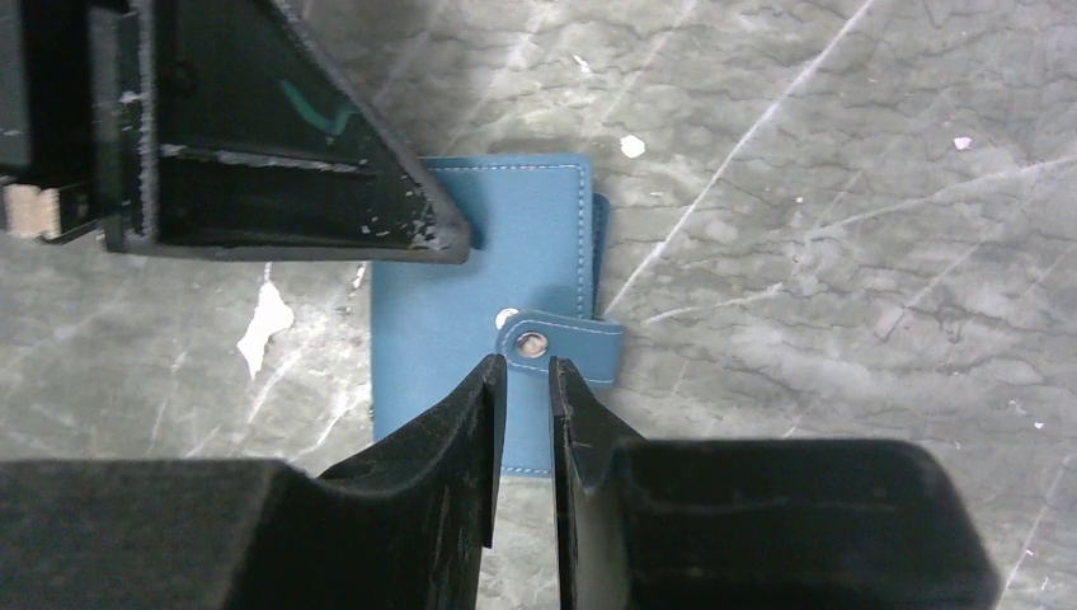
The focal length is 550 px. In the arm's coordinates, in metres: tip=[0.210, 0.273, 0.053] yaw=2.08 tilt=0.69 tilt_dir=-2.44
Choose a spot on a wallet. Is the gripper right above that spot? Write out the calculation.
Wallet: at (506, 304)
Where the gripper would land: (545, 343)
Gap right in the image ≈ -0.014 m
Gap up in the image ≈ 0.011 m
Image right, in the arm's axes = (cos(yaw), sin(yaw)) = (cos(2.08), sin(2.08)) = (-0.487, 0.873)
Image up, in the arm's axes = (-sin(yaw), cos(yaw)) = (-0.873, -0.487)
Move = gap right × image right + gap up × image up = -0.014 × (-0.487, 0.873) + 0.011 × (-0.873, -0.487) = (-0.003, -0.018) m
Goal = tip + move = (0.210, 0.273) + (-0.003, -0.018) = (0.207, 0.255) m
Length of the move = √((-0.003)² + (-0.018)²) = 0.018 m
Lined up (within 0.02 m)? 0.018 < 0.02, so yes
